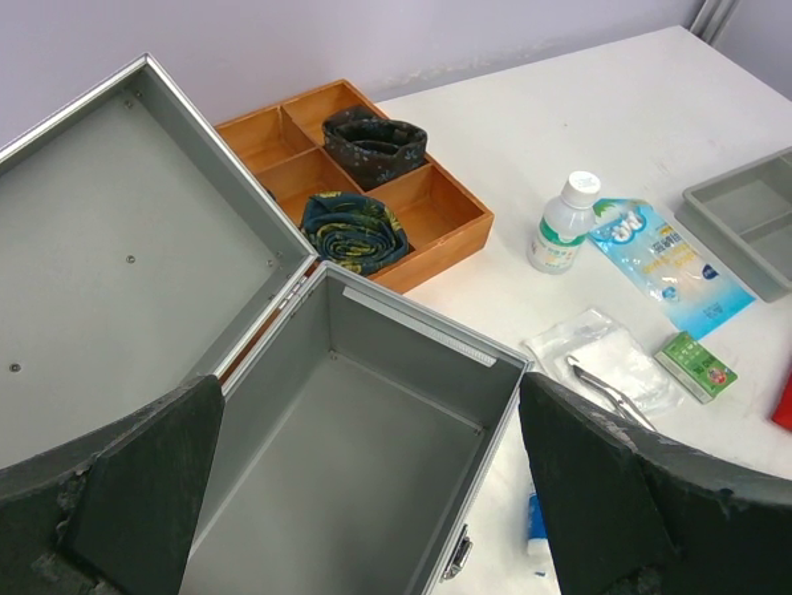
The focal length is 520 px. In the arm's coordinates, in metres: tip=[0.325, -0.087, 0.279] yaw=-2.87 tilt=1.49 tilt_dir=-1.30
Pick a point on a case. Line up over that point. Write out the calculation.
Case: pixel (121, 262)
Spot straight below the gripper: (368, 558)
Offset right in the image ≈ -0.147 m
Offset up in the image ≈ 0.133 m
Image right, in the arm's axes = (cos(yaw), sin(yaw)) = (cos(-2.87), sin(-2.87)) = (-0.963, -0.268)
Image up, in the arm's axes = (-sin(yaw), cos(yaw)) = (0.268, -0.963)
Move = offset right × image right + offset up × image up = -0.147 × (-0.963, -0.268) + 0.133 × (0.268, -0.963) = (0.177, -0.089) m
Target = tip + move = (0.325, -0.087) + (0.177, -0.089) = (0.502, -0.176) m
Length of the move = √(0.177² + (-0.089)²) = 0.198 m
Lined up before the move (within 0.02 m)? 0.198 ≥ 0.02, so no
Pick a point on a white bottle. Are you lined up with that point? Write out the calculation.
White bottle: pixel (567, 225)
Spot straight below the gripper: (368, 558)
Offset right in the image ≈ 0.178 m
Offset up in the image ≈ 0.263 m
Image right, in the arm's axes = (cos(yaw), sin(yaw)) = (cos(-2.87), sin(-2.87)) = (-0.963, -0.268)
Image up, in the arm's axes = (-sin(yaw), cos(yaw)) = (0.268, -0.963)
Move = offset right × image right + offset up × image up = 0.178 × (-0.963, -0.268) + 0.263 × (0.268, -0.963) = (-0.101, -0.301) m
Target = tip + move = (0.325, -0.087) + (-0.101, -0.301) = (0.224, -0.388) m
Length of the move = √((-0.101)² + (-0.301)²) = 0.317 m
Lined up (within 0.02 m)? 0.317 ≥ 0.02, so no
